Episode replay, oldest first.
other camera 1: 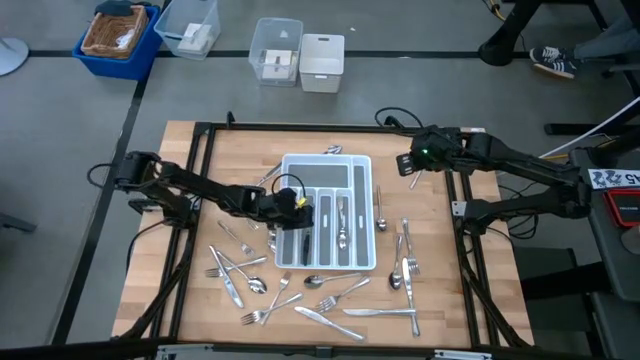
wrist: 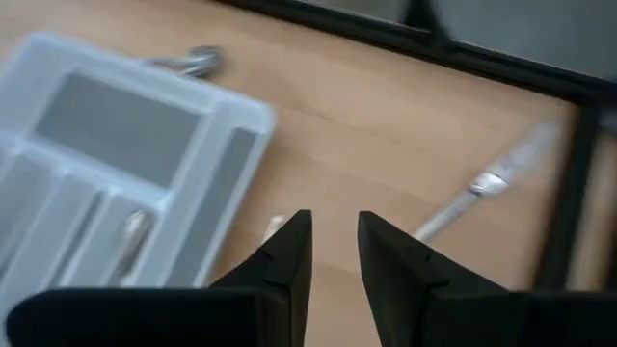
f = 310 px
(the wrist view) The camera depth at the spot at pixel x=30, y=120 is 37.0 centimetres.
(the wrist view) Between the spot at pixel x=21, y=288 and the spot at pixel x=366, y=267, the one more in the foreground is the spot at pixel x=366, y=267.
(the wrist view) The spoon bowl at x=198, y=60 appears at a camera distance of 35.8 centimetres.
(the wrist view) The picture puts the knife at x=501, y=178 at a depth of 31.2 centimetres.
